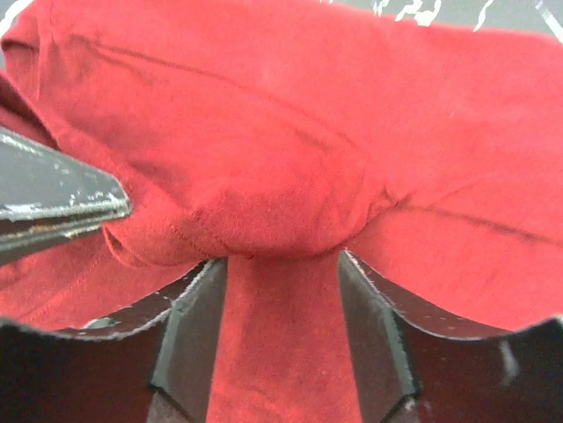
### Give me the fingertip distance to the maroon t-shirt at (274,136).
It's 0.075 m.

